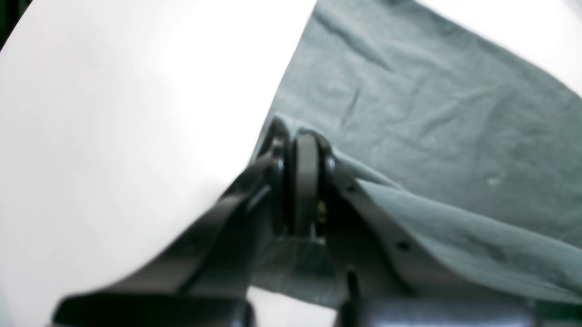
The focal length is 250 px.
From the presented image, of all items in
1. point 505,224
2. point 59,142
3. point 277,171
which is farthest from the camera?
point 505,224

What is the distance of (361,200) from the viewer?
8.0cm

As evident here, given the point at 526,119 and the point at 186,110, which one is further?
the point at 526,119

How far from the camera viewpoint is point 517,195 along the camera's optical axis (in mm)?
245

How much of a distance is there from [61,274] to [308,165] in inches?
6.88

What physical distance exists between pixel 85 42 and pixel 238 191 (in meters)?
0.204

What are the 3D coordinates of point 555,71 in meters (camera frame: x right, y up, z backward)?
(0.324, 0.118, -0.302)

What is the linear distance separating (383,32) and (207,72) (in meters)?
0.178

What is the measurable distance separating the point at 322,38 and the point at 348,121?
0.085 meters

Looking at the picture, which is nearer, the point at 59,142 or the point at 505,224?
the point at 59,142

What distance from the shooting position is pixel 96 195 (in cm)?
16.5

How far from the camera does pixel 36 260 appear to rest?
0.493 ft

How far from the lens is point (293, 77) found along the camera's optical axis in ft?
0.714

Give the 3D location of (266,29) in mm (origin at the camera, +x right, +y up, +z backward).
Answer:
(-27, 125, -225)

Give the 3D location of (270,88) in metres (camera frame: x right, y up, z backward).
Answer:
(-0.022, 0.066, -0.211)

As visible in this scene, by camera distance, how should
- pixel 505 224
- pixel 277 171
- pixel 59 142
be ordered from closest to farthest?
pixel 277 171 < pixel 59 142 < pixel 505 224

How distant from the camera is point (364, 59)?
23.8 cm

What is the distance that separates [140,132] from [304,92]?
13.3 cm

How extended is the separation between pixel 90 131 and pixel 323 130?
6.86 inches

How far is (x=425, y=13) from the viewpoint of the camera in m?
0.269

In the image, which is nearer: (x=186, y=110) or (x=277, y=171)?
(x=277, y=171)

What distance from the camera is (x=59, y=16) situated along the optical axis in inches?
7.36

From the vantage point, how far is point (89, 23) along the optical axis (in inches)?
7.51
